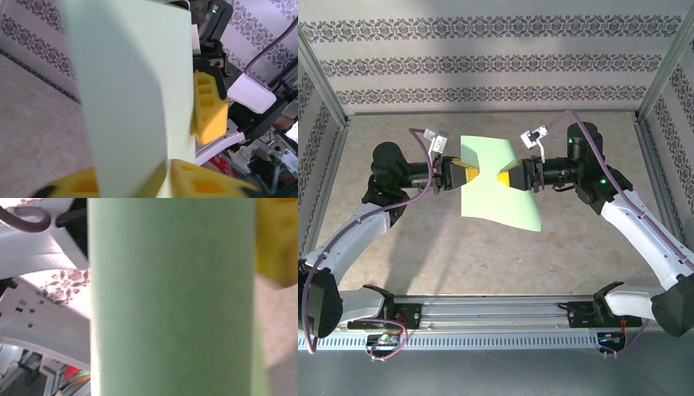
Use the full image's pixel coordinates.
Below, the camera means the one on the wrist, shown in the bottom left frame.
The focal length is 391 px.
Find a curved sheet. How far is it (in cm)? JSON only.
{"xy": [168, 233], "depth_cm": 4.9}
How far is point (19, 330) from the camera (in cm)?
43.3
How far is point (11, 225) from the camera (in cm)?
29.1
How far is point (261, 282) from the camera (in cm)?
67.3
